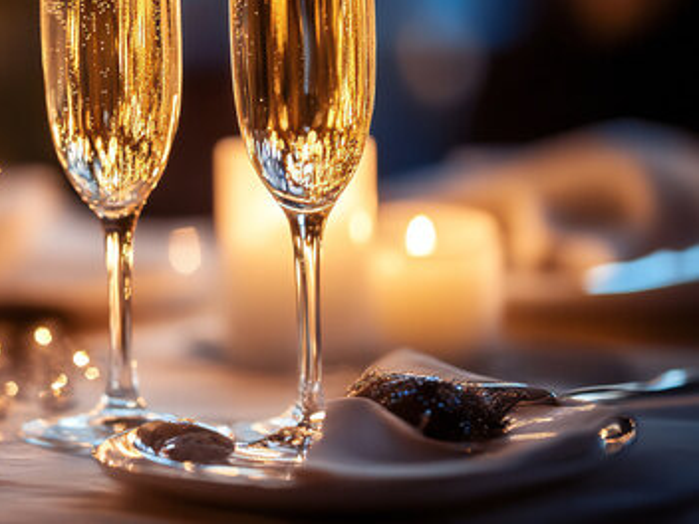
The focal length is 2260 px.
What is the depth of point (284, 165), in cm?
93.1
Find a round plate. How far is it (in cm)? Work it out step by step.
Location: (388, 461)
Opposite edges: (106, 473), (634, 437)
Span in the image = √((634 − 106)² + (473 − 437)²) = 529 px
Real span ≈ 19.0 cm
Distance = focal length × real span ÷ span in the image = 2260 × 19.0 ÷ 529 = 81.2 cm
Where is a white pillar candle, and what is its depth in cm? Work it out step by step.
Location: (275, 262)
Opposite edges: (239, 137), (328, 356)
Span in the image = √((328 − 239)² + (356 − 137)²) = 236 px
Real span ≈ 11.8 cm
Distance = focal length × real span ÷ span in the image = 2260 × 11.8 ÷ 236 = 113.0 cm
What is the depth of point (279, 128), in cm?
92.5
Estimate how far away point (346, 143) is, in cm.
92.7
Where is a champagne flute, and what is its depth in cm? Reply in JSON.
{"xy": [300, 90], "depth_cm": 92.1}
